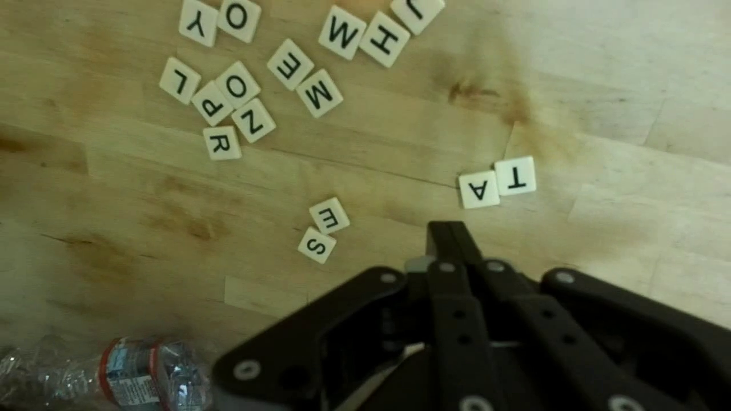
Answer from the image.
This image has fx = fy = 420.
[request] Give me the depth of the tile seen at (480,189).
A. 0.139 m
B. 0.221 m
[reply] B
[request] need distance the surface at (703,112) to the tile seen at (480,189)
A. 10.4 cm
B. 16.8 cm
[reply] A
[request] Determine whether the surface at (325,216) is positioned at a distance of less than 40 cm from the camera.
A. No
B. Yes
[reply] B
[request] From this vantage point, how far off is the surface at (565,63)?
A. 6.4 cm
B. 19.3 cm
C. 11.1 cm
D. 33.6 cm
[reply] B
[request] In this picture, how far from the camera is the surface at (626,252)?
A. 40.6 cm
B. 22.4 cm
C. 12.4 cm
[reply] B
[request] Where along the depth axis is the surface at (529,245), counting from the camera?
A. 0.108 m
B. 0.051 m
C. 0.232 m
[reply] C
